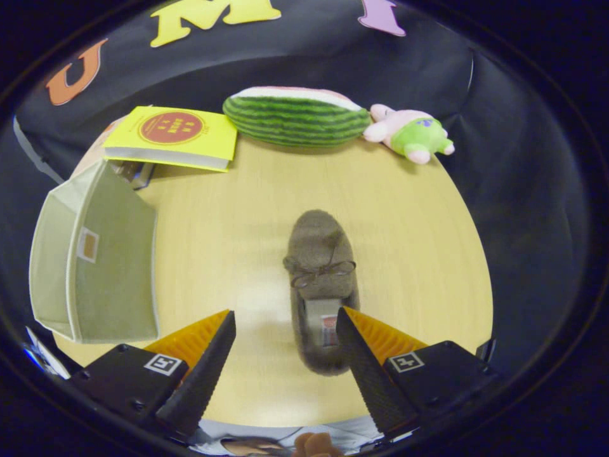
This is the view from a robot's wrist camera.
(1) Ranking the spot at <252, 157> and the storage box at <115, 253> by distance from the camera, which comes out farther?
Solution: spot at <252, 157>
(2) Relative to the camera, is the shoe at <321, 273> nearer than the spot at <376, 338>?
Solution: no
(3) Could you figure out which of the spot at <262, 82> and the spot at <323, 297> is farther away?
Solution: spot at <262, 82>
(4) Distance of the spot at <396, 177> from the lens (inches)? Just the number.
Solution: 15.3
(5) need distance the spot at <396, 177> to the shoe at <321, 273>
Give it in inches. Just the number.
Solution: 11.9
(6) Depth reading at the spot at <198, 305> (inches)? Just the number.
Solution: 9.5
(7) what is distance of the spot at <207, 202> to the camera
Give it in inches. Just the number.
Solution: 13.1
